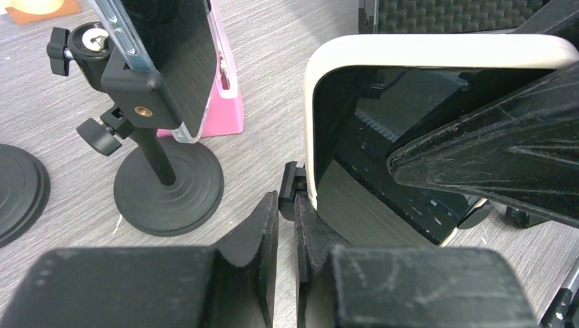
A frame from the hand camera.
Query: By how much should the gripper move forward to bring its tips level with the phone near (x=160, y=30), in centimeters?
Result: 4.3 centimeters
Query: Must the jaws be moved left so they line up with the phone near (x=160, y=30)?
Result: Yes
